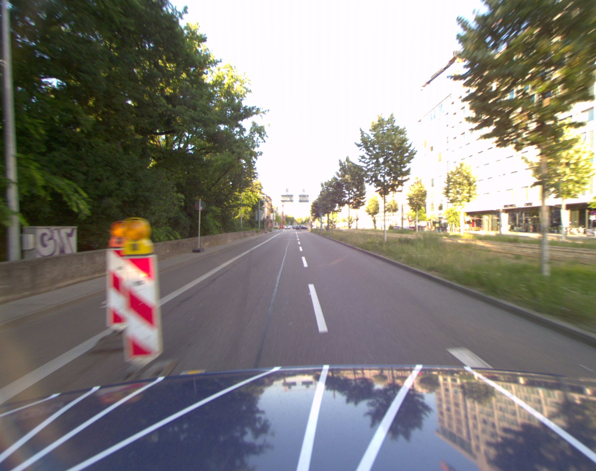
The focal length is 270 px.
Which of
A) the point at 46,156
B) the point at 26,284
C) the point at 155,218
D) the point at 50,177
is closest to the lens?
the point at 26,284

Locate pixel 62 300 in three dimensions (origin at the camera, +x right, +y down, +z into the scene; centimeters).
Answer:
(-523, 145, 688)

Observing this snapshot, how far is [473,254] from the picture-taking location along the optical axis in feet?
34.2

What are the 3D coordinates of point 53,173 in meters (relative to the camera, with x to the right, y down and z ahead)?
(-6.92, -1.79, 8.66)

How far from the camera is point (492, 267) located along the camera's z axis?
24.5 ft

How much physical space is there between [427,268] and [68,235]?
10.8 meters

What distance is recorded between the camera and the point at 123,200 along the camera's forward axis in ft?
34.6

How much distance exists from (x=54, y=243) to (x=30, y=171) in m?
2.30

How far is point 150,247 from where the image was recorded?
11.6m

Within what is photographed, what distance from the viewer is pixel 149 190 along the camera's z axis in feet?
35.9

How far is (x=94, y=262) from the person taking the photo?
333 inches

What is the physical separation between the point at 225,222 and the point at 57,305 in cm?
2196

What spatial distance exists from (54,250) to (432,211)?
7969 centimetres

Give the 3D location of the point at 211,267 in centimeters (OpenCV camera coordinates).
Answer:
(-336, 128, 1156)

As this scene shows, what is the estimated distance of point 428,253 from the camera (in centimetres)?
1023

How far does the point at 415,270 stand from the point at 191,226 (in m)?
15.4

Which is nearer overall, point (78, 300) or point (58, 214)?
point (78, 300)

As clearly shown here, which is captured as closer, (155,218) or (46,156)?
(46,156)

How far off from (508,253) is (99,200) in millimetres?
16792

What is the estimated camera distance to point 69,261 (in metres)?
7.61

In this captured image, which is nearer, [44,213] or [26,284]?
[26,284]

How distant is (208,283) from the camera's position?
8548mm

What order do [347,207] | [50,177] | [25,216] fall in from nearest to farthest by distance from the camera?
1. [25,216]
2. [50,177]
3. [347,207]
